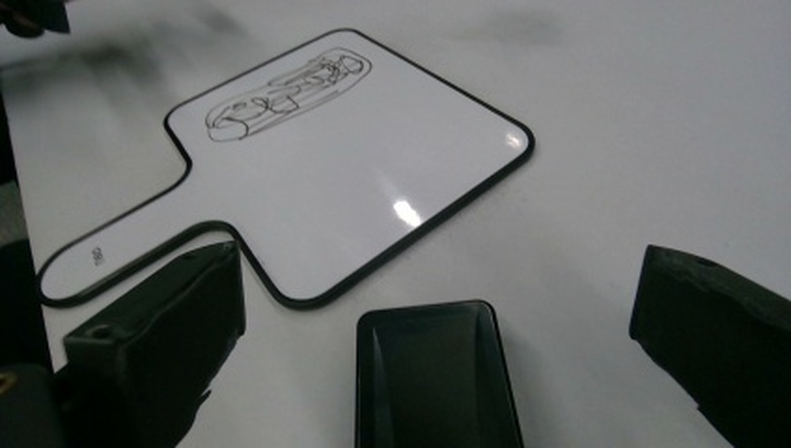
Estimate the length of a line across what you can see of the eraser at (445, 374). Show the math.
Real span ~ 4.7 cm
Endpoints: (357, 374), (508, 374)
Apparent span = 508 - 357 = 151 px
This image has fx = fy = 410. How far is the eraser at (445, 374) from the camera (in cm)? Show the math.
Depth = focal length * real span / apparent span = 410 * 4.7 / 151 = 12.8 cm
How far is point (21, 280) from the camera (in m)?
0.213
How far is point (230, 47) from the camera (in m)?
0.341
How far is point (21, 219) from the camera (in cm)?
24.5
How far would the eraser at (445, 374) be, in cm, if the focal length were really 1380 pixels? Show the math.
Depth = focal length * real span / apparent span = 1380 * 4.7 / 151 = 43.0 cm
